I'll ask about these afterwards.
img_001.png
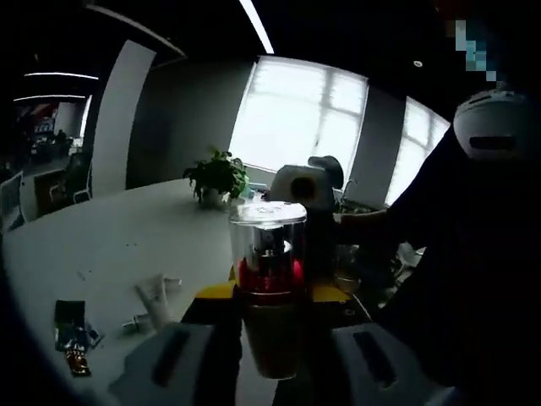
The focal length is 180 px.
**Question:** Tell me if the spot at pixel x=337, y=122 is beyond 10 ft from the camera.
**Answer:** nope

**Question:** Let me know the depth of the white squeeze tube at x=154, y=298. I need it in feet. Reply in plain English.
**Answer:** The z-distance from the camera to the white squeeze tube at x=154, y=298 is 0.7 ft.

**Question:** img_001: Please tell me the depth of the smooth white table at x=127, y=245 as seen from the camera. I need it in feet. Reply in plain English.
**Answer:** The z-distance from the camera to the smooth white table at x=127, y=245 is 1.6 ft.

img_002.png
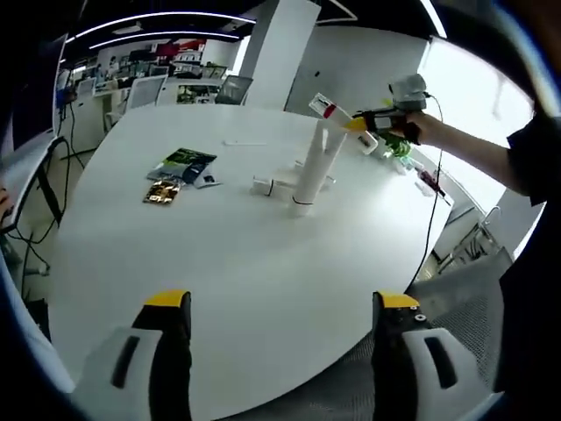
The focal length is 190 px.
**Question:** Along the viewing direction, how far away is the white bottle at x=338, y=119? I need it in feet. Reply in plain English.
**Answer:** Looking through the camera, the white bottle at x=338, y=119 is about 1.1 ft away.

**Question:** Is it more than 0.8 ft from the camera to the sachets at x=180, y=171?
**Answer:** yep

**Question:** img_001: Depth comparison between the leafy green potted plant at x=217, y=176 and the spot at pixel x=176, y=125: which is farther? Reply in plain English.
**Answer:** Comparing how far the leafy green potted plant at x=217, y=176 and the spot at pixel x=176, y=125 are from the camera, the farther is the spot at pixel x=176, y=125.

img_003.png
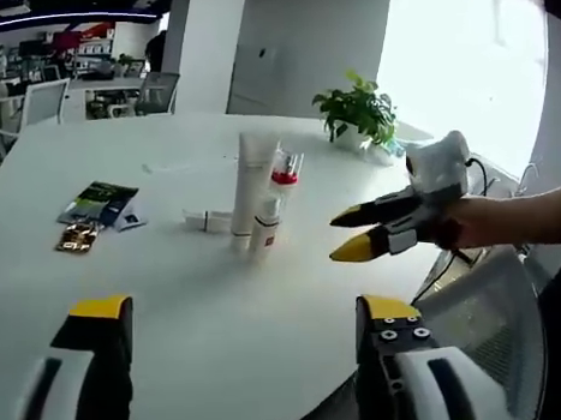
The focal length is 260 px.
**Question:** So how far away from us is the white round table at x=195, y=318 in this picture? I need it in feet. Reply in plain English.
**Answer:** Looking through the camera, the white round table at x=195, y=318 is about 0.9 ft away.

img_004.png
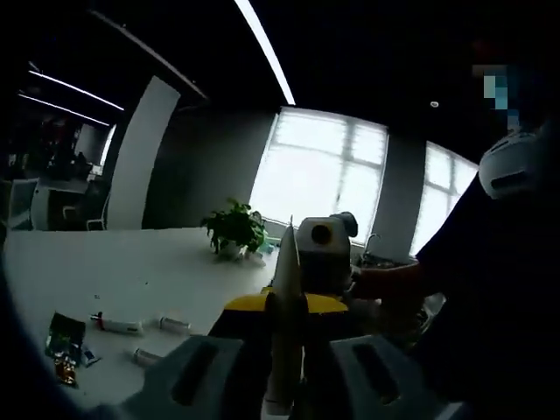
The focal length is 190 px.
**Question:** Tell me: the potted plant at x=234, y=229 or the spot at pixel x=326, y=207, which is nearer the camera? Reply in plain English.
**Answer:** Of the potted plant at x=234, y=229 and the spot at pixel x=326, y=207, the camera is closer to the potted plant at x=234, y=229.

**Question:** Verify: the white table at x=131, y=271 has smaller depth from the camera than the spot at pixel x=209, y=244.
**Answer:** yep

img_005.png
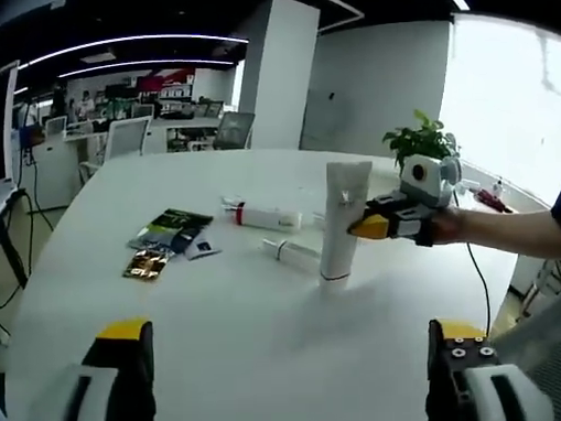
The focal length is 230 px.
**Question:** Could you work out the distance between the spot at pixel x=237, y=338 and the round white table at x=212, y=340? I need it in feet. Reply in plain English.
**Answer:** The direct distance between the spot at pixel x=237, y=338 and the round white table at x=212, y=340 works out to 0.1 ft.

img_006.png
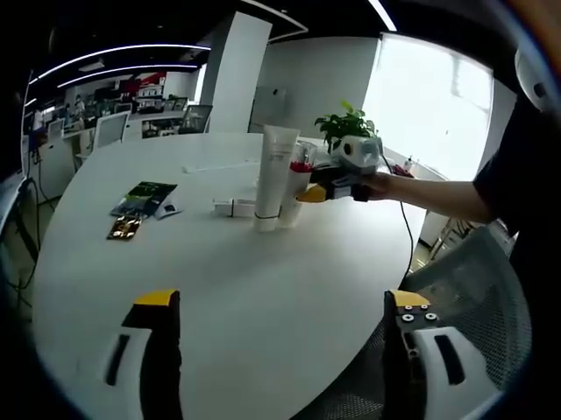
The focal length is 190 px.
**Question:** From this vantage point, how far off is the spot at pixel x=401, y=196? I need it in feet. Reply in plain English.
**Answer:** The camera is separated from the spot at pixel x=401, y=196 by 1.1 ft.

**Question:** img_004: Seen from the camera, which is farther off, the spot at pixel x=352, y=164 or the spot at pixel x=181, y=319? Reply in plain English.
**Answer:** In terms of distance to the camera, between the spot at pixel x=352, y=164 and the spot at pixel x=181, y=319 the larger belongs to the spot at pixel x=352, y=164.

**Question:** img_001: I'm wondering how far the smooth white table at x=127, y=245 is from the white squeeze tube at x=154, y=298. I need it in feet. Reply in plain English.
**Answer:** The white squeeze tube at x=154, y=298 and the smooth white table at x=127, y=245 sit about 1.4 ft from each other.

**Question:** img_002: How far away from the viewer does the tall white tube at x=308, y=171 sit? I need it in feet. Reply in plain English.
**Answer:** The estimated depth of the tall white tube at x=308, y=171 from the camera is 1.0 ft.

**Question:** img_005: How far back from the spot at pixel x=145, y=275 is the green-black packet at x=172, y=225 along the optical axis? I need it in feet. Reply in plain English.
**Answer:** How much farther the green-black packet at x=172, y=225 is than the spot at pixel x=145, y=275 from the camera: 0.4 ft.

